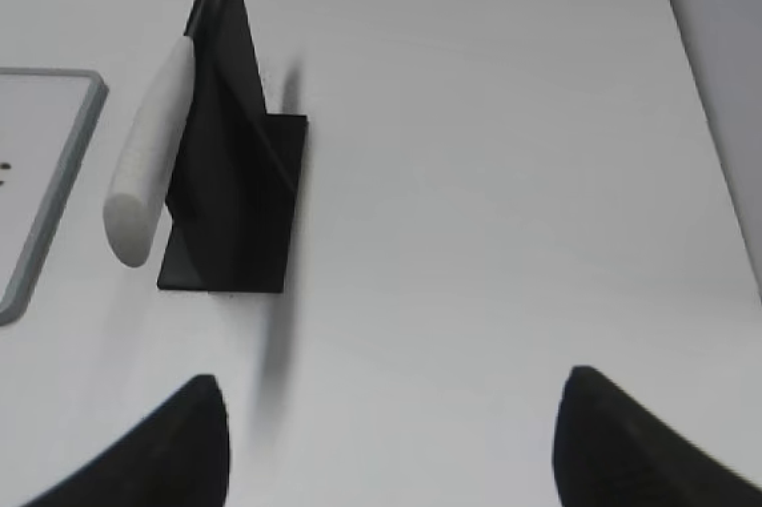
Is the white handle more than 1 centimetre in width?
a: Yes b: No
a
